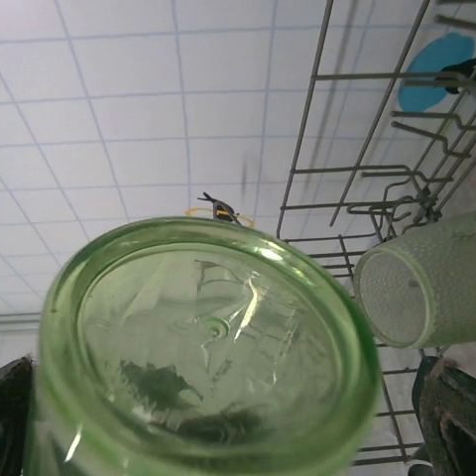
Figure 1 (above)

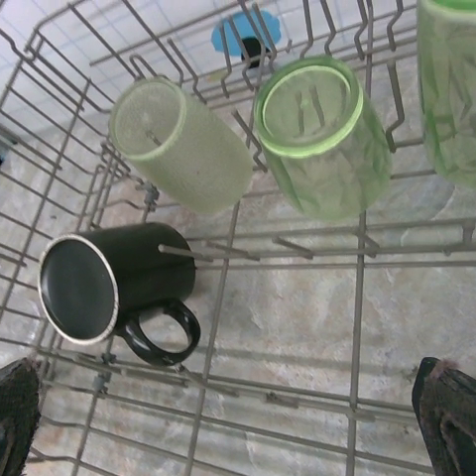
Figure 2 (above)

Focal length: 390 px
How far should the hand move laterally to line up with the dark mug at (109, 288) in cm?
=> 7.6 cm to the left
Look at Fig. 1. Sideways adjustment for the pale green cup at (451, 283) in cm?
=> 11.2 cm to the right
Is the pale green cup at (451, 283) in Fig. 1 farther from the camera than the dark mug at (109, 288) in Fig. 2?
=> no
